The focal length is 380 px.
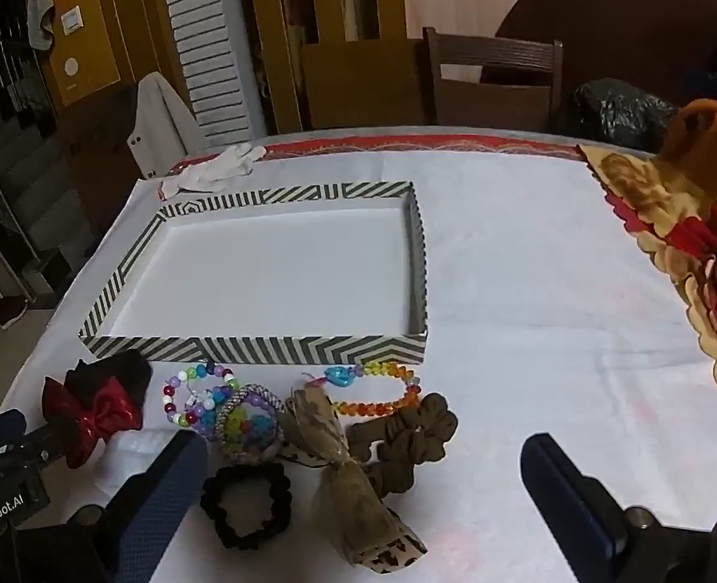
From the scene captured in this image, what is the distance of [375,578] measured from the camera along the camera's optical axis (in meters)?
0.176

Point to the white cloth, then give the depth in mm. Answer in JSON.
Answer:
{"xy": [532, 336], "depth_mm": 296}

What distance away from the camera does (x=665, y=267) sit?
340 mm

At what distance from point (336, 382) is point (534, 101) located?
0.979m

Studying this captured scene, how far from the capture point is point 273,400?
259mm

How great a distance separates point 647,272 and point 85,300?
0.679 metres

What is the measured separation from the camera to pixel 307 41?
997mm

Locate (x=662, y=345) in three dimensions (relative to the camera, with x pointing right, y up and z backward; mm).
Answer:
(287, -43, -271)

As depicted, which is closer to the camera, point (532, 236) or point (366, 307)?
point (366, 307)

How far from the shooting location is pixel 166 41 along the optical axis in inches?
34.38

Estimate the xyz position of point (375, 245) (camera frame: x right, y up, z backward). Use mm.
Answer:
(18, 48, -393)

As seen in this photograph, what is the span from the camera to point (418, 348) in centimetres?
26.8

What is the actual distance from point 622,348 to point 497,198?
9.93 inches

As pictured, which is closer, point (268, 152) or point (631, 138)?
point (268, 152)

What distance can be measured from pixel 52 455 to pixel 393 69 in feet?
3.545

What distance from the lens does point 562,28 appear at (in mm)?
794

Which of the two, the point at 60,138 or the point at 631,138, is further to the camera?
the point at 60,138

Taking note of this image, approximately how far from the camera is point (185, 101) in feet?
3.424
